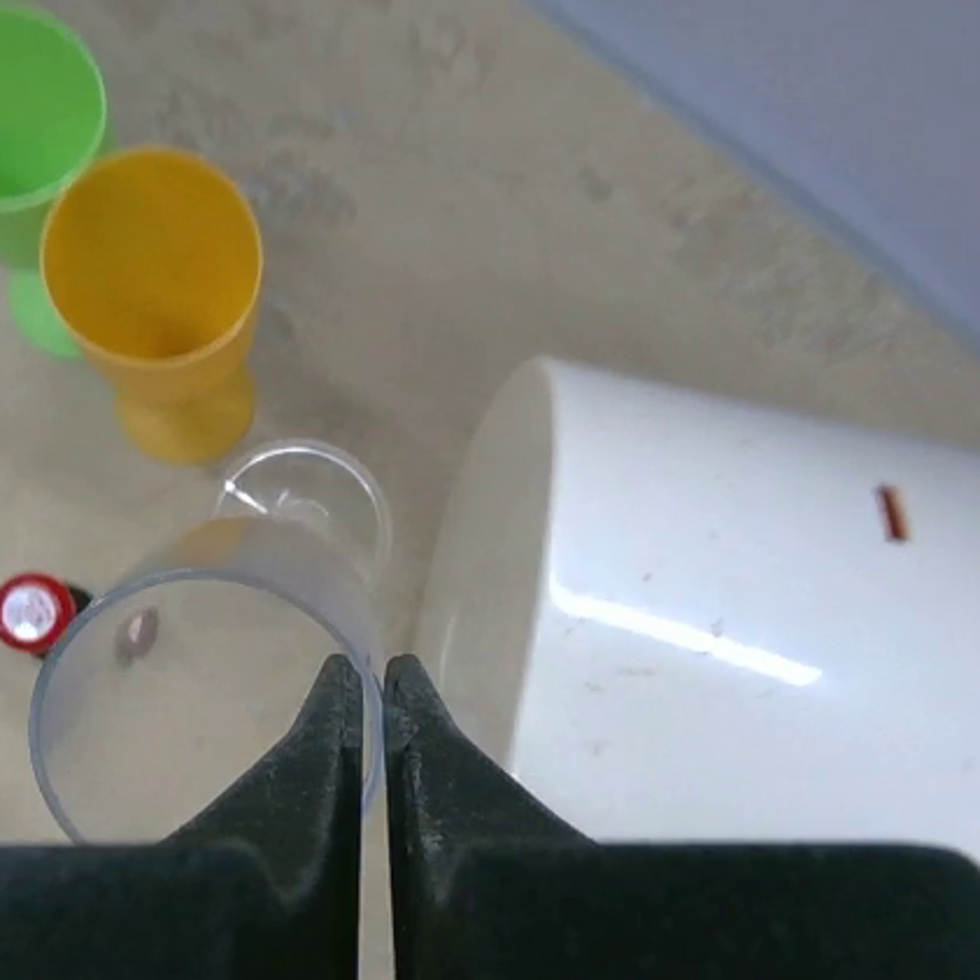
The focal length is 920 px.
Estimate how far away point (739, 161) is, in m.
0.571
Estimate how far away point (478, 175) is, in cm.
54.4
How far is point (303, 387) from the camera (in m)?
0.510
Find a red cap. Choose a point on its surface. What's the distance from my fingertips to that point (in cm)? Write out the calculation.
Where the fingertips would meet: at (374, 658), depth ≈ 15.0 cm
Red cap: at (31, 608), depth ≈ 40.0 cm
Ahead = object depth - fingertip depth = 40.0 - 15.0 = 25.0 cm
Right of the fingertips ≈ -15.2 cm
Down from the fingertips ≈ 0.5 cm
Straight-line distance = √(ahead² + right² + down²) = √(25.0² + (-15.2)² + 0.5²) = 29.3 cm
